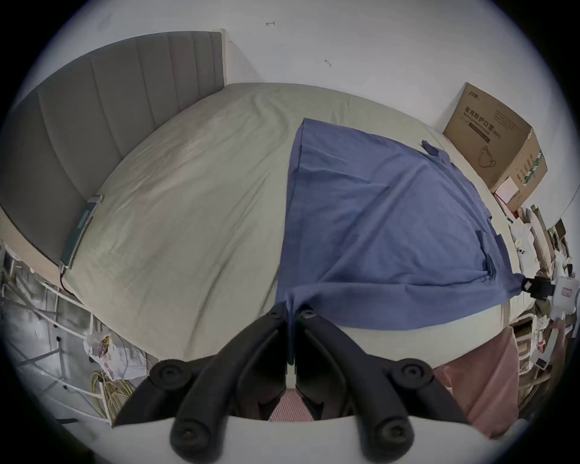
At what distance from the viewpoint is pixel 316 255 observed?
187mm

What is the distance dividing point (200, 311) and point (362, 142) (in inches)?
17.32

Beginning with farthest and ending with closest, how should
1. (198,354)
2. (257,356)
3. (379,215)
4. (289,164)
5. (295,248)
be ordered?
(289,164)
(379,215)
(295,248)
(198,354)
(257,356)

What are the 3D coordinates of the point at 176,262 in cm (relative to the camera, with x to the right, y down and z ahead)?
(-13.2, 3.4, 17.0)

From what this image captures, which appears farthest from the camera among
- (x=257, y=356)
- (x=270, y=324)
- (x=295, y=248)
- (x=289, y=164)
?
(x=289, y=164)

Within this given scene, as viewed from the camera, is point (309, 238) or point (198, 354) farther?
point (309, 238)

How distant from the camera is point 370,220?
0.217m

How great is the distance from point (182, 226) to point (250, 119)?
34.0 centimetres

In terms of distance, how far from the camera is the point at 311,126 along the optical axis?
37.1 centimetres

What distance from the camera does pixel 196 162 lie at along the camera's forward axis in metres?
0.267

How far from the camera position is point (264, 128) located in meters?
0.346

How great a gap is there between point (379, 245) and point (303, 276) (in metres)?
0.108

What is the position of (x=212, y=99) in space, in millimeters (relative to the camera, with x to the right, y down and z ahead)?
(-323, -552, 522)

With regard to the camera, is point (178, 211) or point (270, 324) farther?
point (178, 211)

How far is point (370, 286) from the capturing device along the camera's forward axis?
0.554 feet

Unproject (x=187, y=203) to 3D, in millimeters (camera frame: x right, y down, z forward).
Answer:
(-148, -42, 216)

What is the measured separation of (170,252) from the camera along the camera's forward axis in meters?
0.175

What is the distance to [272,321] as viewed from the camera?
0.082 meters

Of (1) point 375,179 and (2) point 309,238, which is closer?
(2) point 309,238

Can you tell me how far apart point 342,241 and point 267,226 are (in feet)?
0.302

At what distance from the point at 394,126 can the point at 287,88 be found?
522mm

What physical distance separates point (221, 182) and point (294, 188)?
4.40 inches

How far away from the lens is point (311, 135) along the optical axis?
1.120 feet
